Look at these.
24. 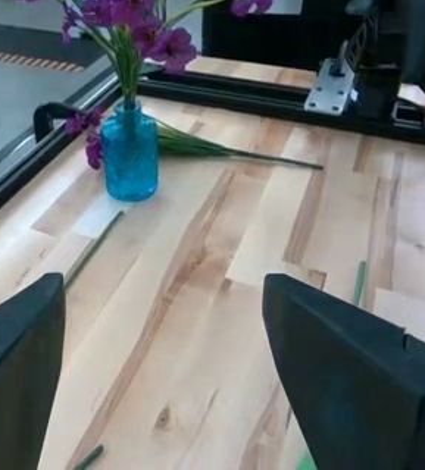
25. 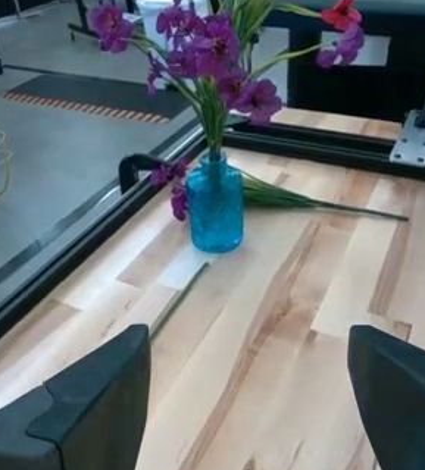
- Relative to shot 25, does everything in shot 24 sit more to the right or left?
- Left
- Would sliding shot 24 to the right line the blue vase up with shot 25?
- Yes
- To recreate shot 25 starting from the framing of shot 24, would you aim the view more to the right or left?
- Left
